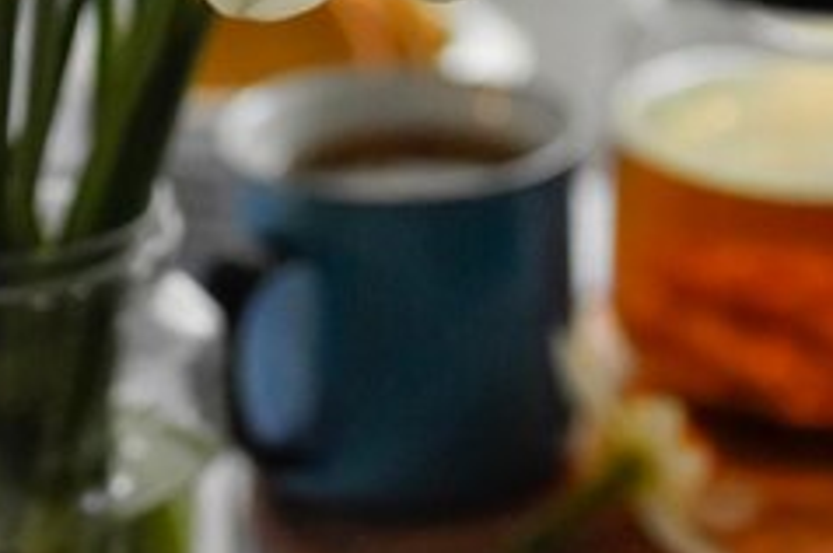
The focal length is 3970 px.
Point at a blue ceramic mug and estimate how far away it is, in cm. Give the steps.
Location: (400, 288)
Edge pixels: (390, 71), (411, 512)
Apparent size = sqrt((411 - 390)**2 + (512 - 71)**2) = 441 px
Real size ~ 10.5 cm
Depth = focal length * real size / apparent size = 3970 * 10.5 / 441 = 94.5 cm
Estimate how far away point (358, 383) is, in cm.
93.6
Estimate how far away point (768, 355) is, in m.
0.96
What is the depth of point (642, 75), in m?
1.04
